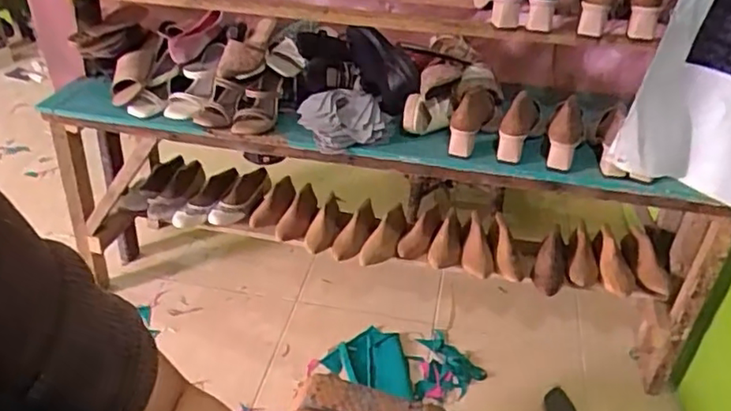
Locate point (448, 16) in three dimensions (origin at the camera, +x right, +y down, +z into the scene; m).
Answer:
(0.177, -0.400, 1.330)

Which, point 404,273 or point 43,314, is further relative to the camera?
point 404,273

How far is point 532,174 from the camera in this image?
1261mm

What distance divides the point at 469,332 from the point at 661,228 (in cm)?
55.8

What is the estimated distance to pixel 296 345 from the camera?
1.631 meters

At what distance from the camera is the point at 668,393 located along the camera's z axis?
1475 mm

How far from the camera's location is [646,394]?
1503mm

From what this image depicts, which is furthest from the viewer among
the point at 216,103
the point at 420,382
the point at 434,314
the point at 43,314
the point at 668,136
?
the point at 434,314

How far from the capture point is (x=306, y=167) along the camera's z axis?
2073mm

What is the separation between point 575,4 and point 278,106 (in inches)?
25.56

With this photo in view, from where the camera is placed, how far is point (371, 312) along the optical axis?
174.0 cm

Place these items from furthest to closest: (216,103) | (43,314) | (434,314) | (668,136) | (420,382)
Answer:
(434,314)
(420,382)
(216,103)
(668,136)
(43,314)

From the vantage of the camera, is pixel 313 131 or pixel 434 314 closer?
pixel 313 131

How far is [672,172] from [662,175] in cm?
1.8

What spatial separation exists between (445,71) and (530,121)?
215 mm

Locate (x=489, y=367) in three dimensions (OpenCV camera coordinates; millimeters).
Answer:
(326, 423, 1641)

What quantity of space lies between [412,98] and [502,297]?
0.758m

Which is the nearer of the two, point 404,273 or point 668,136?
point 668,136

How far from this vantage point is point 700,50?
113.2 centimetres

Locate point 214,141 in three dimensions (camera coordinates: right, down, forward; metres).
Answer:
(-0.333, -0.142, 1.380)

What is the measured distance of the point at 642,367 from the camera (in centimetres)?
155.4

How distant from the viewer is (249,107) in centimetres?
137.4

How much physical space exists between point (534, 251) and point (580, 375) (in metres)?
0.335
